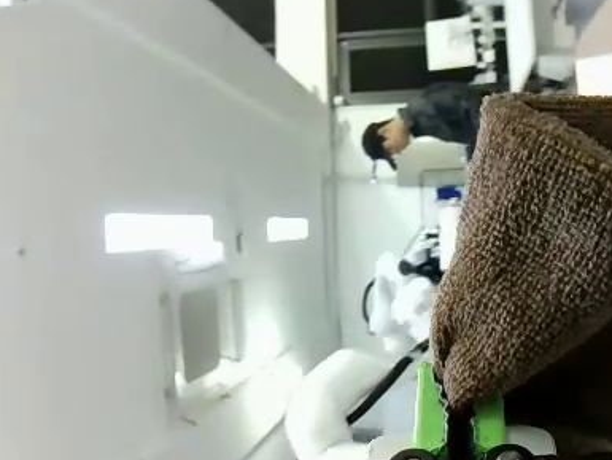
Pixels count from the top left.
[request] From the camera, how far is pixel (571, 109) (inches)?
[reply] about 4.2 in
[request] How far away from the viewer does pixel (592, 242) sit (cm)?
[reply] about 9.3 cm
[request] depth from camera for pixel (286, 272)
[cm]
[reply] about 475.8 cm
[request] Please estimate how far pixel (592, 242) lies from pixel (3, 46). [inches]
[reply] about 86.2 in
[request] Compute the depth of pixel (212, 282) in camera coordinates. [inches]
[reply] about 135.9 in
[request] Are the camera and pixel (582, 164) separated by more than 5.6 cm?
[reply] yep
